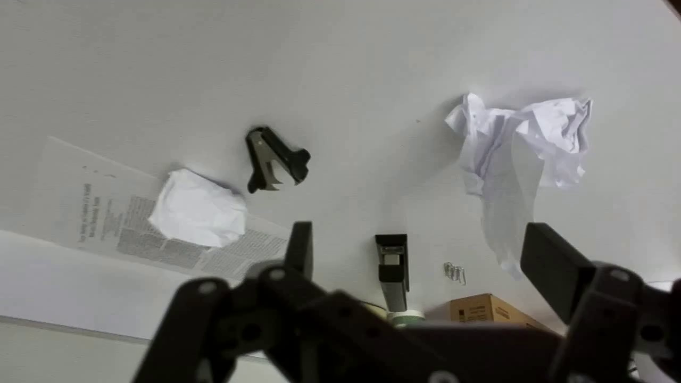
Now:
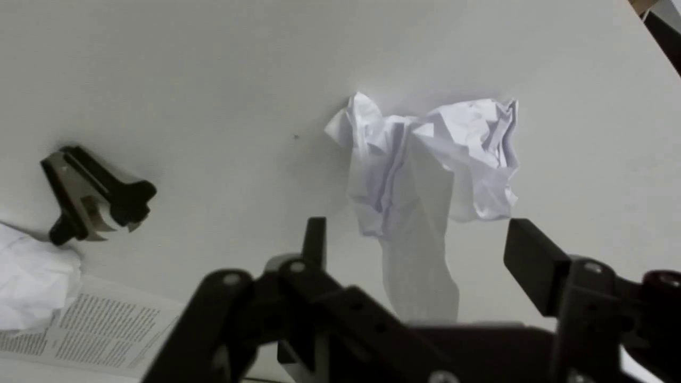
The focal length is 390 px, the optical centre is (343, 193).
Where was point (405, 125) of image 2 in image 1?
[505, 118]
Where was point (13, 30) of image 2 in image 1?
[249, 58]
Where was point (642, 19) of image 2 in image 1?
out of view
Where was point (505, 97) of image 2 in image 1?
[583, 95]
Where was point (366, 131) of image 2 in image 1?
[475, 121]
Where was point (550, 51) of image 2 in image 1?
[623, 64]
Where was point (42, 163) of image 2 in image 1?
[246, 139]
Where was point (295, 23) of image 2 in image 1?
[434, 50]
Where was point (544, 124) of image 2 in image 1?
[612, 113]
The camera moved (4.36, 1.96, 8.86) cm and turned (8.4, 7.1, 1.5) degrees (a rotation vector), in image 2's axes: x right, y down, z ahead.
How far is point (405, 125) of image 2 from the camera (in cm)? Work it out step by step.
In image 1: (505, 118)
Lens distortion: small
With the camera's turn undone = (505, 118) rotated by (-8.4, -7.1, -1.5) degrees = (447, 175)
Parallax in y = 175 - 125 = 50 px
Pixels from centre = 175 - 193 = -18 px
Depth = (focal length * move down - pixels from centre * move ahead) / parallax = (390 * 1.96 - (-18) * 8.86) / 50 = (764.4 - (-159.48)) / 50 = 923.88 / 50 = 18.5 cm
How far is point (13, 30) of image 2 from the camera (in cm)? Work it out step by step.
In image 1: (249, 58)
Lens distortion: small
With the camera's turn undone = (249, 58) rotated by (-8.4, -7.1, -1.5) degrees = (198, 119)
Parallax in x = 198 - 13 = 185 px
Pixels from centre = 198 - 343 = -145 px
Depth = (focal length * move right - pixels from centre * move ahead) / parallax = (390 * 4.36 - (-145) * 8.86) / 185 = (1700.4 - (-1284.7)) / 185 = 2985.1 / 185 = 16.1 cm
